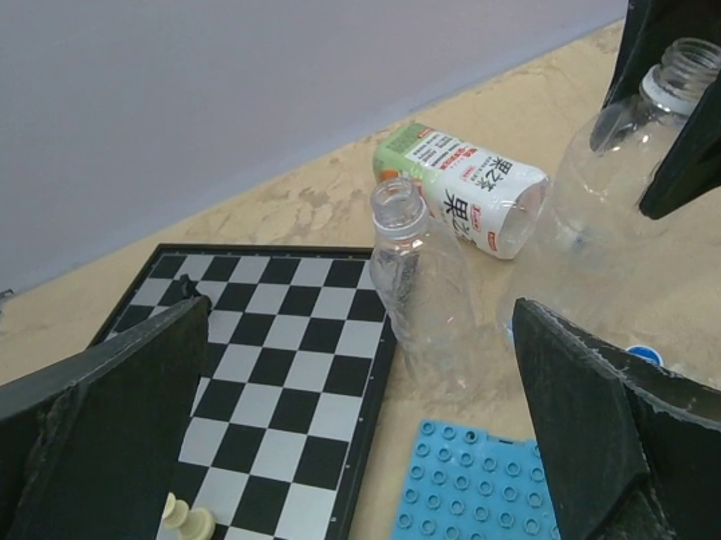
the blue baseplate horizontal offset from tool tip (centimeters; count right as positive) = 6.8
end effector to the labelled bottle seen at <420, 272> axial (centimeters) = 9.8
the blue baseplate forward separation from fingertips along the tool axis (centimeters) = 1.9
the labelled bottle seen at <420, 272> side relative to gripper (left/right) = right
